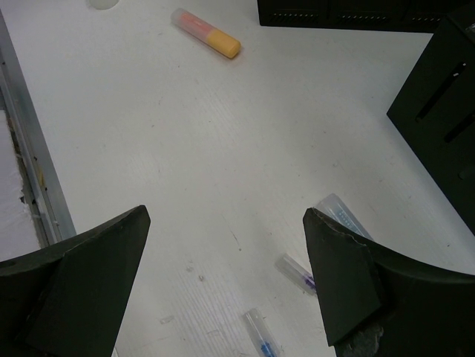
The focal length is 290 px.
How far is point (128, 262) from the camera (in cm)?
12.4
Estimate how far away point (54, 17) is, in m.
0.451
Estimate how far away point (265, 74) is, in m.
0.355
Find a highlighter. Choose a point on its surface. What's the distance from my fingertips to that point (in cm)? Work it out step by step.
Where the fingertips would meet: pixel (225, 215), depth ≈ 14.9 cm
Highlighter: pixel (226, 44), depth ≈ 35.7 cm
Forward = object depth - fingertip depth = 35.7 - 14.9 = 20.8 cm
Right of the fingertips ≈ -0.7 cm
Down from the fingertips ≈ -18.6 cm
Distance = sqrt(forward^2 + right^2 + down^2) = sqrt(20.8^2 + (-0.7)^2 + (-18.6)^2) = 27.9 cm
